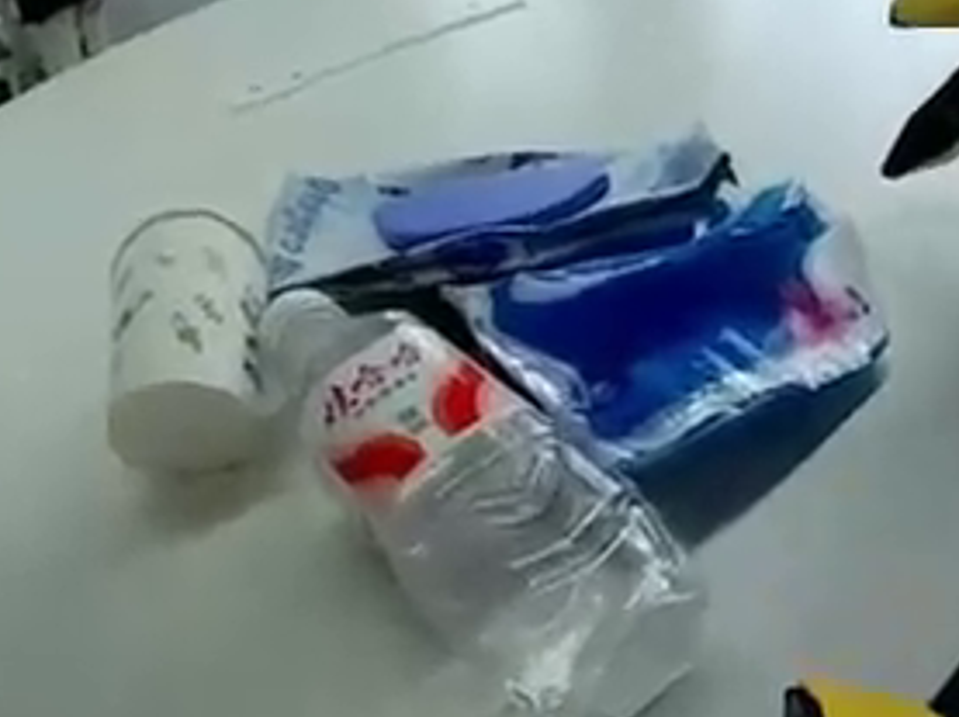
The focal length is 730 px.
**The white paper cup gets reached by a sideways scan starting at the image centre if the scan goes which way, left or right?**
left

**Suppose someone stood far beyond both objects, looking straight back toward the camera. Which would be farther from them, the long thin strip or the white paper cup?**
the white paper cup

**Suppose a pointer is wrongly resting on the white paper cup instead of the long thin strip. To fix it, should it slide left or right in the picture?**
right

**Would the long thin strip lead if the long thin strip and the white paper cup got reeled in toward the camera together?**
no

**Rejecting the object shown higher in the frame, which of the long thin strip or the white paper cup would be chosen?**
the white paper cup

**Treating the picture as a map oriented with north at the top, which is further south: the long thin strip or the white paper cup?**
the white paper cup

